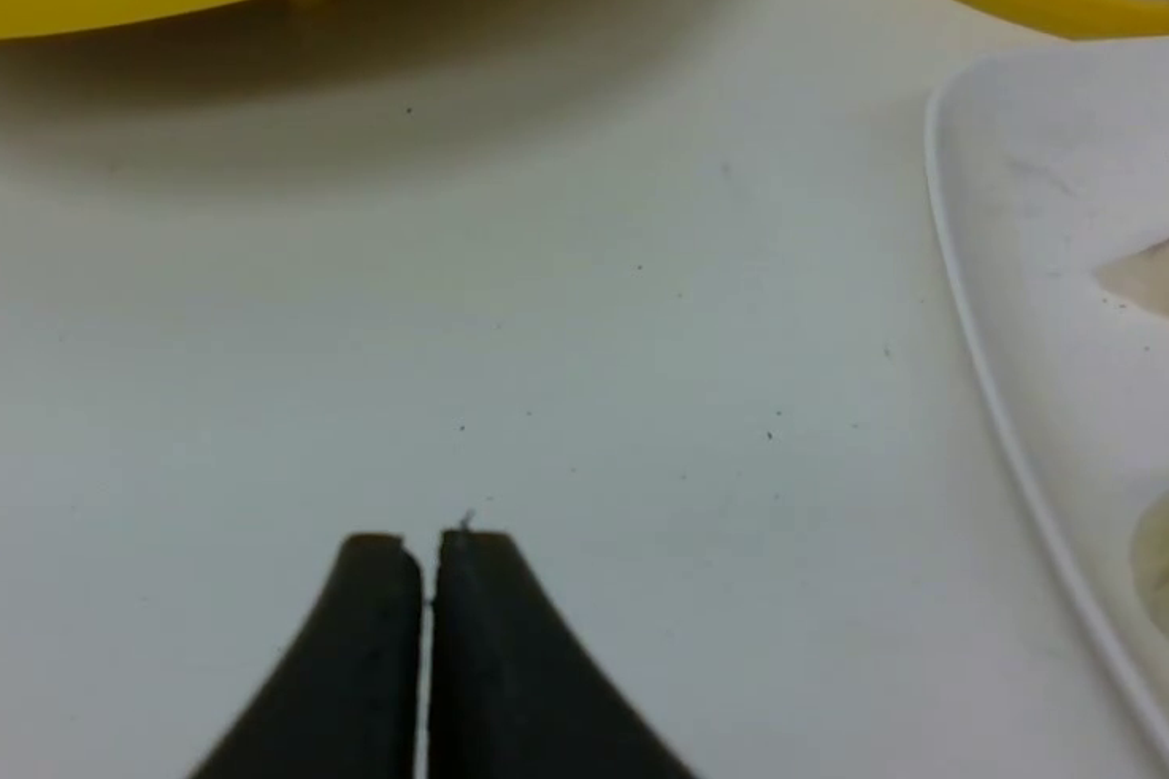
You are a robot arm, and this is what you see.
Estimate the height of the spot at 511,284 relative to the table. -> Roughly 0.000 m.
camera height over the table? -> Roughly 0.231 m.
